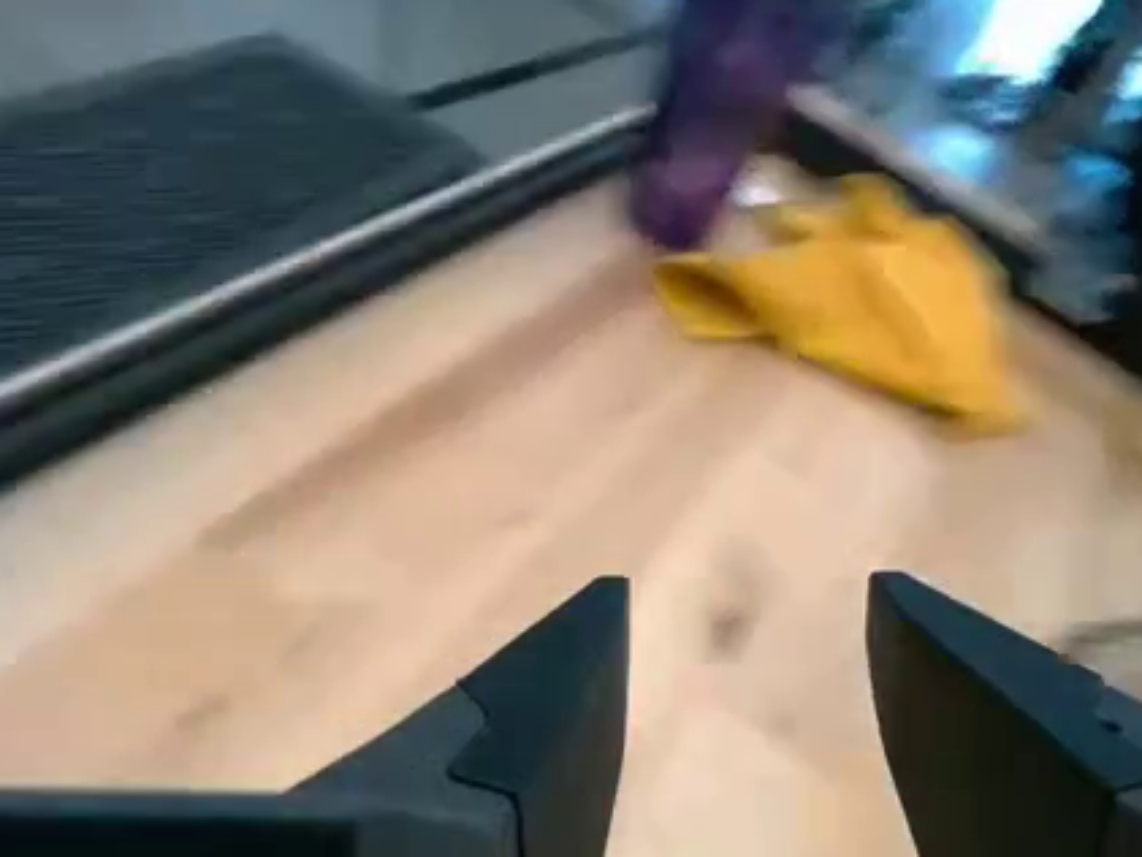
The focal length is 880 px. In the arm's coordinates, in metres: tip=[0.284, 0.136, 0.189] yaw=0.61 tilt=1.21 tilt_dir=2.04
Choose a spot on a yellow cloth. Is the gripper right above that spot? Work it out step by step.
Yellow cloth: at (869, 294)
Spot straight below the gripper: below the picture
Offset right in the picture ≈ 0.163 m
Offset up in the picture ≈ 0.387 m
Picture right, in the arm's axes = (cos(yaw), sin(yaw)) = (cos(0.61), sin(0.61)) = (0.820, 0.573)
Picture up, in the arm's axes = (-sin(yaw), cos(yaw)) = (-0.573, 0.820)
Move = offset right · picture right + offset up · picture up = 0.163 · (0.820, 0.573) + 0.387 · (-0.573, 0.820) = (-0.088, 0.411) m
Target = tip + move = (0.284, 0.136) + (-0.088, 0.411) = (0.196, 0.547) m
Distance to move = √((-0.088)² + 0.411²) = 0.420 m
Lined up (within 0.02 m)? 0.420 ≥ 0.02, so no
